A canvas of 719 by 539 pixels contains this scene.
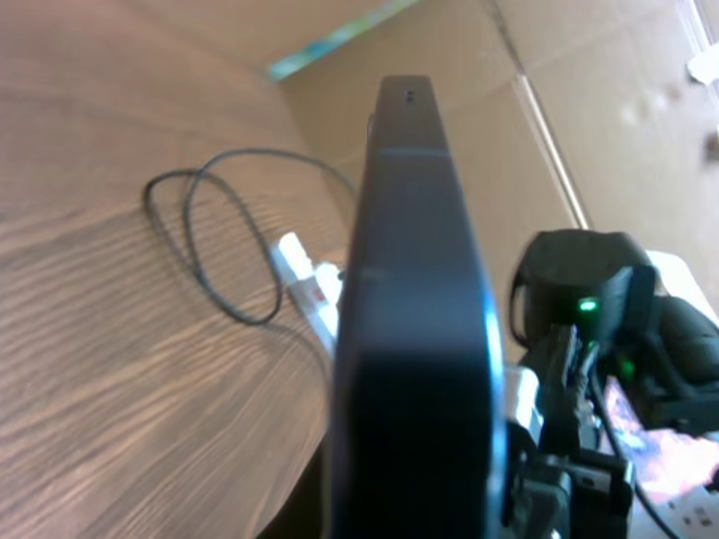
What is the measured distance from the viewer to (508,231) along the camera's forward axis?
98.0cm

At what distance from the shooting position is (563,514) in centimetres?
22.3

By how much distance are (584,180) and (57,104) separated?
0.864 m

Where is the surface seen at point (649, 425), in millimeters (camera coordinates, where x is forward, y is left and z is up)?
(291, -177, -96)

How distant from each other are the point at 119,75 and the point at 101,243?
0.216 meters

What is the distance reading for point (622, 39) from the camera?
0.872 metres

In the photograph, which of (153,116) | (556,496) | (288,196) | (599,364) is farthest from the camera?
(288,196)

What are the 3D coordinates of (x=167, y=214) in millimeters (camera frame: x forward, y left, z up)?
(472, 185, 53)

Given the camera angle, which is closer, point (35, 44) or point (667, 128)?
point (35, 44)

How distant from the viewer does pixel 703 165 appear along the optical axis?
2.884 ft

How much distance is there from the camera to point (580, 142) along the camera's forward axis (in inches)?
36.16

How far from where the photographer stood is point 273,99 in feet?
3.106

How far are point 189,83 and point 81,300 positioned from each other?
0.398 metres

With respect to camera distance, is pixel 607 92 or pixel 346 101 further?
pixel 346 101

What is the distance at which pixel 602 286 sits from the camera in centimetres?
25.6

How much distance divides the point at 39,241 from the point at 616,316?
1.209 ft

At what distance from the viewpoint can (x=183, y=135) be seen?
567 mm

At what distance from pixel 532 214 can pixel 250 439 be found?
28.73 inches

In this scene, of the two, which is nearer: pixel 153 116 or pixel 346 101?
pixel 153 116

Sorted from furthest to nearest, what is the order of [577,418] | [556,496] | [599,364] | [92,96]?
[92,96]
[599,364]
[577,418]
[556,496]

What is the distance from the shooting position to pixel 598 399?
0.284 meters

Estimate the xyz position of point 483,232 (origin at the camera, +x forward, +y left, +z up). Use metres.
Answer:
(0.993, -0.253, 0.075)

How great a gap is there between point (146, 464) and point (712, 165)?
101.7 cm
